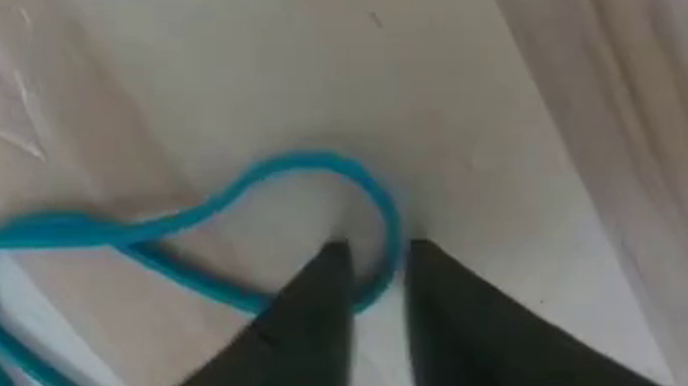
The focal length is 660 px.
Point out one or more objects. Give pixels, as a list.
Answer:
- teal band [152,261]

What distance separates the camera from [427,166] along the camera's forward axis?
3.74 inches

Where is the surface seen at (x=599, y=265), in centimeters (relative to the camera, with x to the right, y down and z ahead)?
(3.9, 1.1, 10.3)

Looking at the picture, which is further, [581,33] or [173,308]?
[173,308]

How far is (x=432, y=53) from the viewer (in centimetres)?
8.7

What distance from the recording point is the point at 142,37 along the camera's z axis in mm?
86

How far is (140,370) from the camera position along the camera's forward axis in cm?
11.3

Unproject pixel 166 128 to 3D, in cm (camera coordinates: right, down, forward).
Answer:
(-2.5, -0.9, 9.2)

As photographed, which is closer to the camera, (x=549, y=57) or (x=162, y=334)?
(x=549, y=57)

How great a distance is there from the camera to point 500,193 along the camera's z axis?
0.319 feet

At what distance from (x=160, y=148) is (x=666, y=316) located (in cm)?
8.4

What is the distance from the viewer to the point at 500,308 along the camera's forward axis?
0.081 m

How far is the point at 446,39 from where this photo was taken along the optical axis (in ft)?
0.283

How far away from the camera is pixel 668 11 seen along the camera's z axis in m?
0.085

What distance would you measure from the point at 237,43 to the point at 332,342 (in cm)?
4.1

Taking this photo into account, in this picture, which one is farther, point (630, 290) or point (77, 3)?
point (630, 290)

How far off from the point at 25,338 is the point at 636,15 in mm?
107

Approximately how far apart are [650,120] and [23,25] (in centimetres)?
8.7
